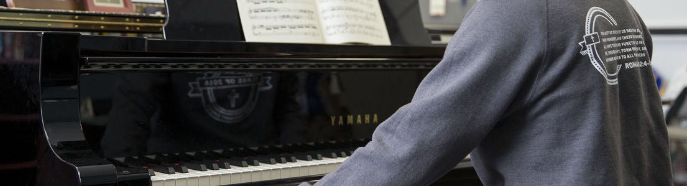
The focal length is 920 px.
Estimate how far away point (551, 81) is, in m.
2.191
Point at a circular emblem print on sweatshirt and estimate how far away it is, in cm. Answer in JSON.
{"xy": [595, 45], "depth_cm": 222.7}
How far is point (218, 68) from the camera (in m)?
3.035
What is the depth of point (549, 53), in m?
2.179
